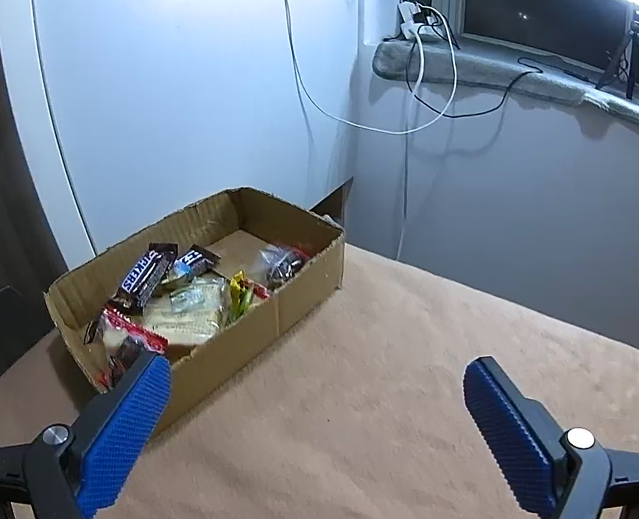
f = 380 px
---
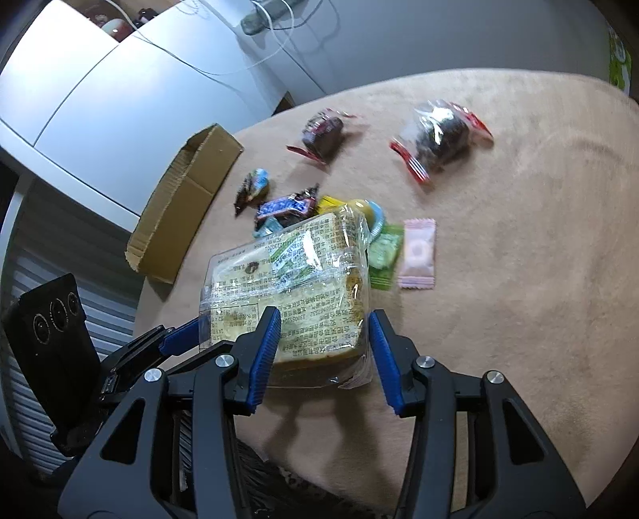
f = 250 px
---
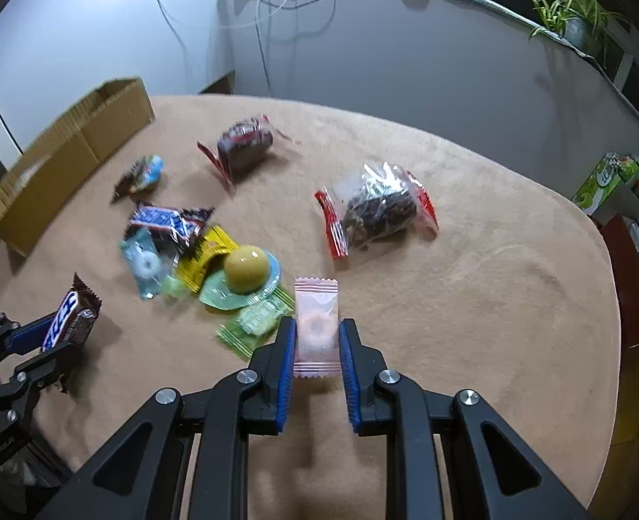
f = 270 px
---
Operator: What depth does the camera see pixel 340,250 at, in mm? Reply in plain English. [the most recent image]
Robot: About 160 millimetres from the camera.
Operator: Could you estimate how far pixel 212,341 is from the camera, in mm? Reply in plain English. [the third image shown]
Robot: The depth is 139 millimetres.
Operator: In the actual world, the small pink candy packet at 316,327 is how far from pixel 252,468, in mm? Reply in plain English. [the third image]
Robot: approx 86 millimetres
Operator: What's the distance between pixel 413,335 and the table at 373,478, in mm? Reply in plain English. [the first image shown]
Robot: Approximately 143 millimetres.
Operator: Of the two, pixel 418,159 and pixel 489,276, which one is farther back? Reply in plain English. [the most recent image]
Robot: Pixel 418,159 sits farther back.
